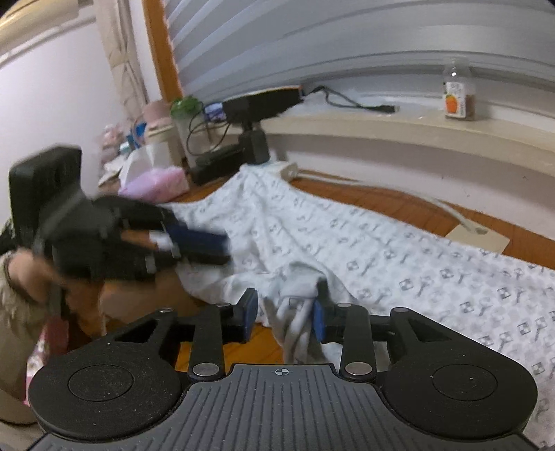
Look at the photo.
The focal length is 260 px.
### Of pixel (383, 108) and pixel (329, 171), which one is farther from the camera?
pixel (329, 171)

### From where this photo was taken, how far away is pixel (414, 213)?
~316 millimeters

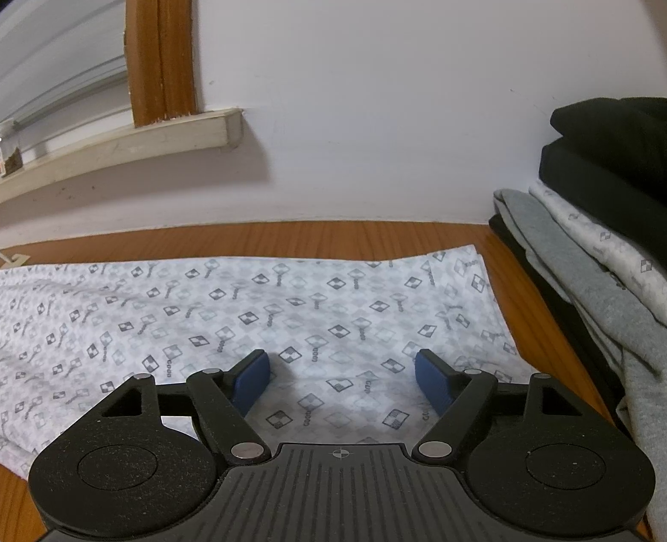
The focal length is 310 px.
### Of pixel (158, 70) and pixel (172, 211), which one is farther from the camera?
pixel (172, 211)

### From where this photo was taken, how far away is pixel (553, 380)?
~76 millimeters

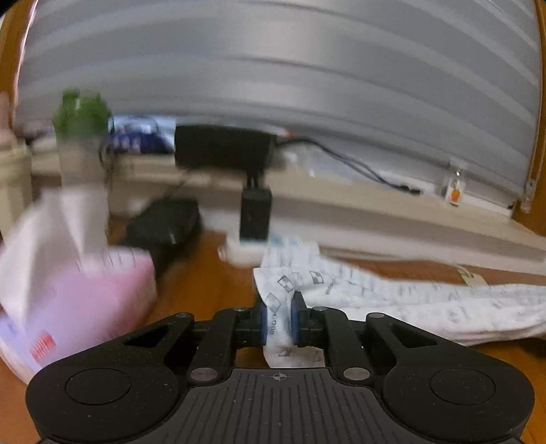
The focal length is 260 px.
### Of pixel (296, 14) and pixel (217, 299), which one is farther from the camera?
pixel (296, 14)

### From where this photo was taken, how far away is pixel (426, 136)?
~406 millimeters

